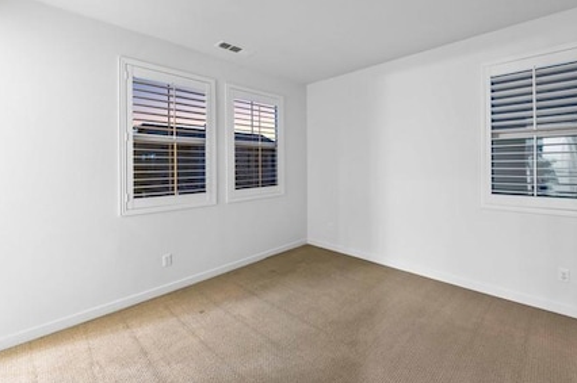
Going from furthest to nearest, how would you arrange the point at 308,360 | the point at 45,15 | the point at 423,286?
the point at 423,286 → the point at 45,15 → the point at 308,360

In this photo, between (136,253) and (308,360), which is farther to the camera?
(136,253)

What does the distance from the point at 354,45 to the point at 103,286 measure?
11.1 ft

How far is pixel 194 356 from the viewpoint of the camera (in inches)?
93.5

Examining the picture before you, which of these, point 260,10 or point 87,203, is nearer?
point 260,10

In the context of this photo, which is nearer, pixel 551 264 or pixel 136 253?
pixel 551 264

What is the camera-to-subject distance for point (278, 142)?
14.8 feet

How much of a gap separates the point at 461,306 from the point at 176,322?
254 cm

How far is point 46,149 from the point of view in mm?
2744

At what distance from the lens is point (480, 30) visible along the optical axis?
262 cm

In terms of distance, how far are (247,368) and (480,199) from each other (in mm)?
2556

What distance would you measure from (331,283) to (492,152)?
2195mm

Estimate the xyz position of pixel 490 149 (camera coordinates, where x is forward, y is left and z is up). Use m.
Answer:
(2.75, -2.04, 0.43)

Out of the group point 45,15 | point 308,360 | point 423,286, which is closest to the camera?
point 308,360

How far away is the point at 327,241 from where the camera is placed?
4687 millimetres

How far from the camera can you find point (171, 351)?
2.47 meters

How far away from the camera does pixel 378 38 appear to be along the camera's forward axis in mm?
2961

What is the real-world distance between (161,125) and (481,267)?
3.60 m

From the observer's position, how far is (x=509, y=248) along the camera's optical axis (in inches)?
106

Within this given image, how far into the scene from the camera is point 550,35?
2.26 metres

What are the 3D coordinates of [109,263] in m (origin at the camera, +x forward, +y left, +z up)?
(3.12, 1.57, -0.62)

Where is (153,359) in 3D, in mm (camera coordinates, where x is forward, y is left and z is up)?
(2387, 891, -1143)

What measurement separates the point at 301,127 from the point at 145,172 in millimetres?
2350
